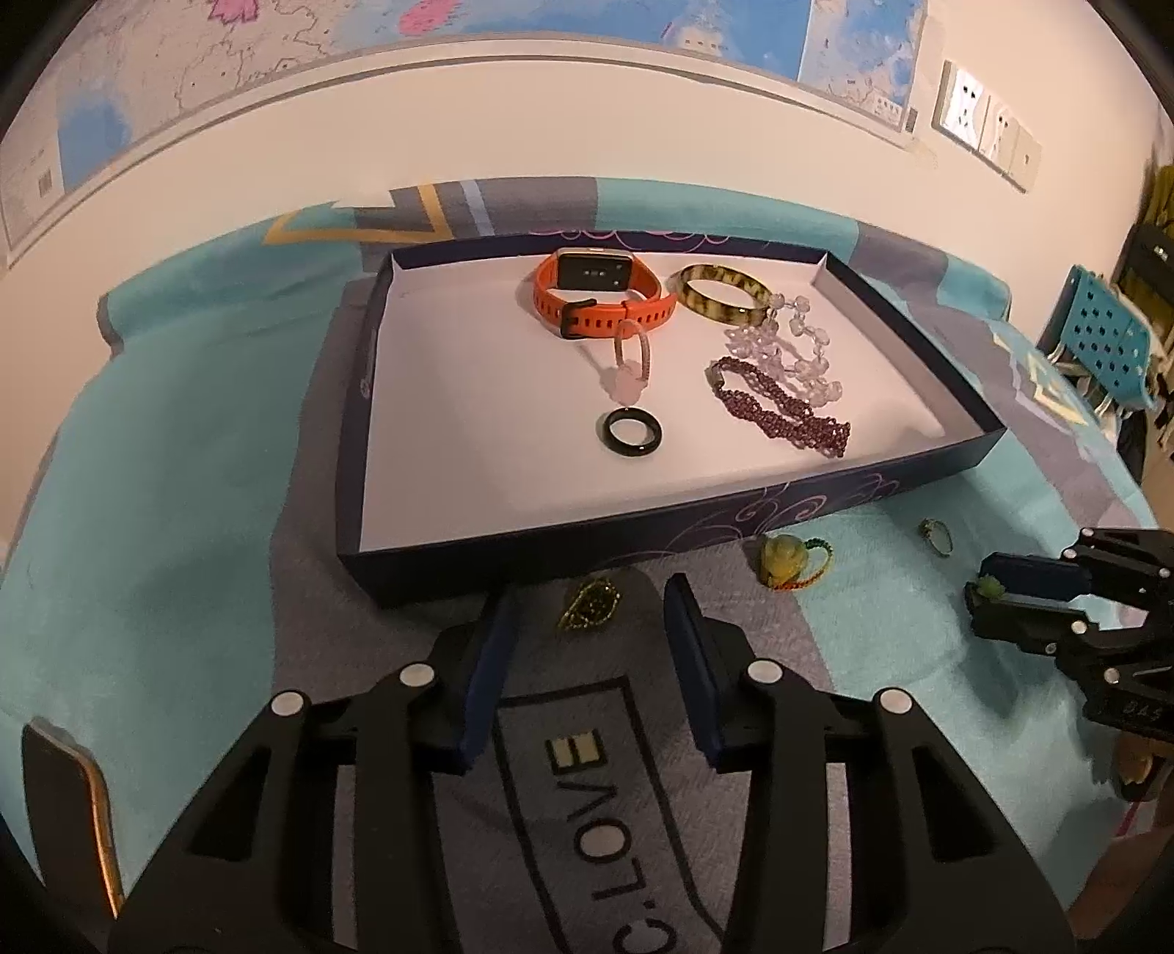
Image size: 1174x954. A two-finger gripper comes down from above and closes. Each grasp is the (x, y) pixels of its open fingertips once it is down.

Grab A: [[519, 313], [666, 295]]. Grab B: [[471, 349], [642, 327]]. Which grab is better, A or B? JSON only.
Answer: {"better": "A", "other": "finger_hits_object"}

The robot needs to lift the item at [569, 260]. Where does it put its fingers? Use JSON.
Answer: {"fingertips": [[525, 320], [677, 307]]}

